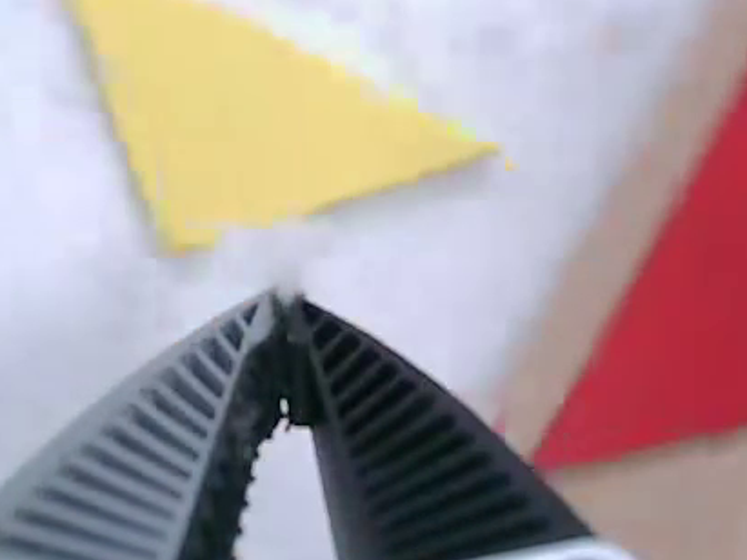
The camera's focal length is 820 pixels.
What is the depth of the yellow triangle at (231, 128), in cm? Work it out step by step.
Actual span ≈ 4.7 cm
Endpoints: (172, 248), (277, 38)
Span in the image = √((277 − 172)² + (248 − 38)²) = 235 px
Distance = focal length × actual span ÷ span in the image = 820 × 4.7 ÷ 235 = 16.4 cm
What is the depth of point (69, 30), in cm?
16.9
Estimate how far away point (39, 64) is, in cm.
16.9
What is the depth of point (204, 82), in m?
0.165
